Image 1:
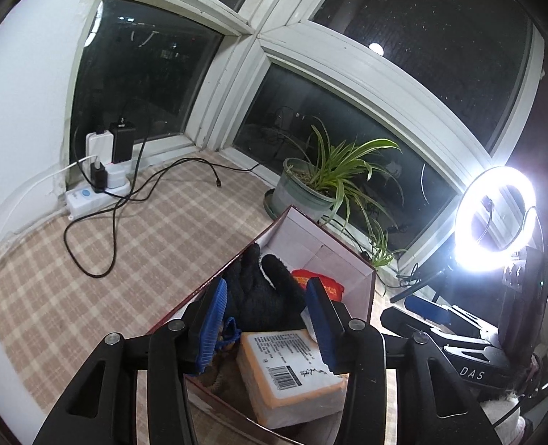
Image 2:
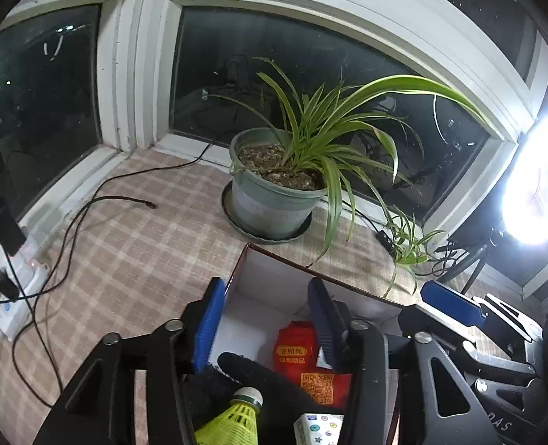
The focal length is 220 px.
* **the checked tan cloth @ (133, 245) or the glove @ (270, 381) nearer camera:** the glove
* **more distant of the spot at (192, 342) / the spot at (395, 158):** the spot at (395, 158)
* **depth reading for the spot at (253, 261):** 20 cm
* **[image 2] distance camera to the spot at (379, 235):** 41 cm
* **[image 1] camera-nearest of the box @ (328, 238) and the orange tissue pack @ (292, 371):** the orange tissue pack
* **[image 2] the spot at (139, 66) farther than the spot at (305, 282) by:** 6 cm
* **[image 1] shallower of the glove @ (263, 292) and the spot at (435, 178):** the glove @ (263, 292)
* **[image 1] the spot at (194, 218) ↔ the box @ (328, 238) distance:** 24 cm
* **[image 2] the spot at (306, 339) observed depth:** 21 cm
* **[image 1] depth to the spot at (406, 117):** 39 cm
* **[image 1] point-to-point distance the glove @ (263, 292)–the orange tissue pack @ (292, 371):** 12 cm
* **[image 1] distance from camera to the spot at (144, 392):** 15 cm
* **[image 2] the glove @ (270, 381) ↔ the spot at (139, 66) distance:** 49 cm
